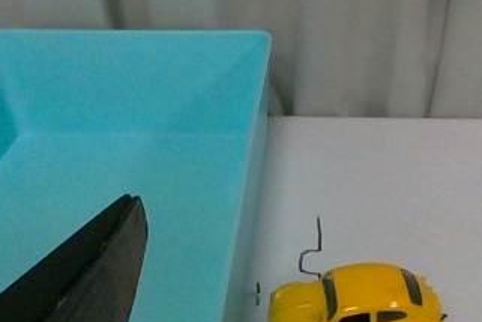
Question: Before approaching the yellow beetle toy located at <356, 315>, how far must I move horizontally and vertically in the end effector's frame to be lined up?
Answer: The in-plane displacement from the gripper axis to the yellow beetle toy located at <356, 315> amounts to 1.0 cm right and 22.0 cm down.

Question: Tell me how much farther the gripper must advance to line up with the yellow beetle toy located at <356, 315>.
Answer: The remaining forward travel before the fingers are even with the yellow beetle toy located at <356, 315> is 14.8 cm.

